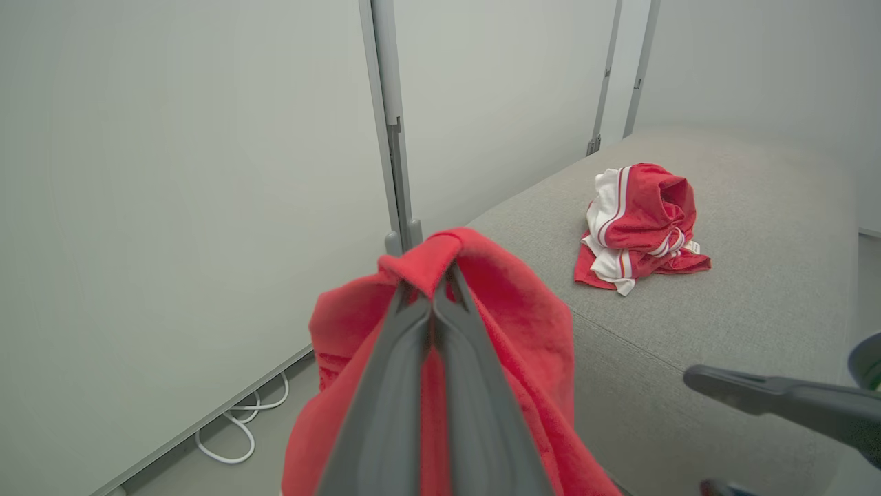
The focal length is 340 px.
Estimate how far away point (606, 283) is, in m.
0.449
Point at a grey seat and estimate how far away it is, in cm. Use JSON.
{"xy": [754, 315], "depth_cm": 38.3}
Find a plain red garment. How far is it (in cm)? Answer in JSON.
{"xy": [641, 211], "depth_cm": 43.4}
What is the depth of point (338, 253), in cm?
73.6
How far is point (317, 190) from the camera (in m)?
0.647
